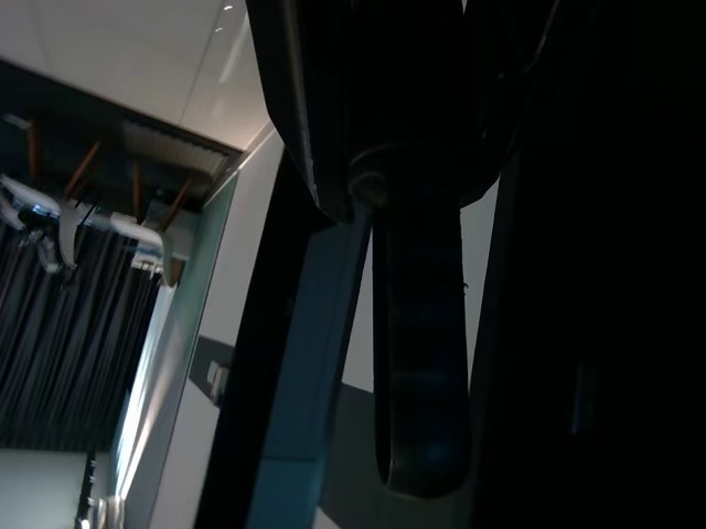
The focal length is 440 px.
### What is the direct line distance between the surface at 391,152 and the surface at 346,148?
0.3 in

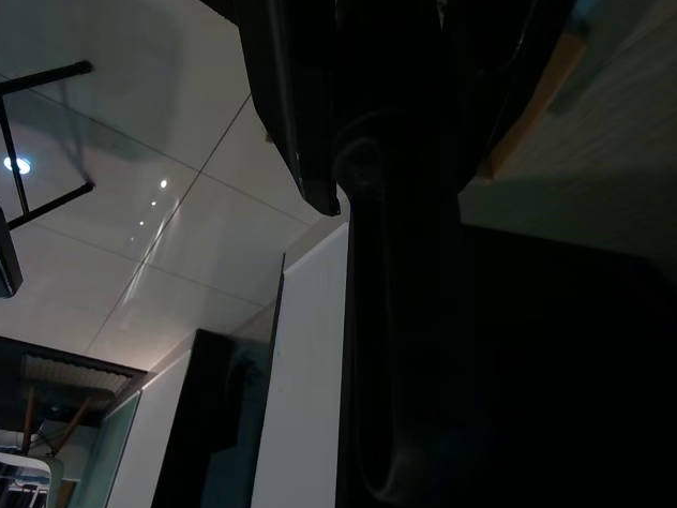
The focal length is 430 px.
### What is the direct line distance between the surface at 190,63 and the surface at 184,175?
12.9 in

